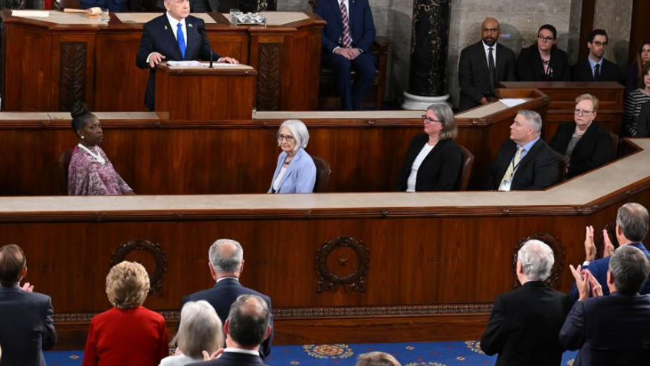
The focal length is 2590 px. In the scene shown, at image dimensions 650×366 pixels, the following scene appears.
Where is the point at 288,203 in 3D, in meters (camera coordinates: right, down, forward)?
(-0.22, 0.12, 15.40)

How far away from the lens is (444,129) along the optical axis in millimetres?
17392

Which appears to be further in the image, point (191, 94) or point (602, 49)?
point (602, 49)

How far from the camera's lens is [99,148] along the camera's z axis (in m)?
16.3

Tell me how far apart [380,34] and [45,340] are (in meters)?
15.2

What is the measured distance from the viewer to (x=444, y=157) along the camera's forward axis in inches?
681

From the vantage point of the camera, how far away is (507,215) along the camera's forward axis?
15670 mm

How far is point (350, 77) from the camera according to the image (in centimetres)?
2302

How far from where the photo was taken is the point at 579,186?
16891mm

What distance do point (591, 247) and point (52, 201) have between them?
3954mm

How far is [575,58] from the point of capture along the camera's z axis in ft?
85.7

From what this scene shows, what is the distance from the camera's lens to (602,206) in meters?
16.3

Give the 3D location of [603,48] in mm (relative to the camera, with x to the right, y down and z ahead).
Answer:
(2491, -1199, 23175)

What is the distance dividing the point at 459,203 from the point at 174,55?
3901 millimetres

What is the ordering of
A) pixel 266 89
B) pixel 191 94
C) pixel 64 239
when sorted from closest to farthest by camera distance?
pixel 64 239 < pixel 191 94 < pixel 266 89

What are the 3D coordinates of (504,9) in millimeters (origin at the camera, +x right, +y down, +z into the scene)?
(1764, -1701, 25428)

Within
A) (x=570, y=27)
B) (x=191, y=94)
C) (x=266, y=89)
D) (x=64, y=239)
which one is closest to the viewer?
(x=64, y=239)

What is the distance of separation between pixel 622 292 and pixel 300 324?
4936 mm

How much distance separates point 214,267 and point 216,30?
9.43m

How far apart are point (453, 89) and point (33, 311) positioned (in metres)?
15.0

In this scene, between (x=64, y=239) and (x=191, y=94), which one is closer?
(x=64, y=239)

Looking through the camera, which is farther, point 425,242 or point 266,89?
point 266,89

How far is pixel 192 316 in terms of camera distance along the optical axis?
9765 millimetres
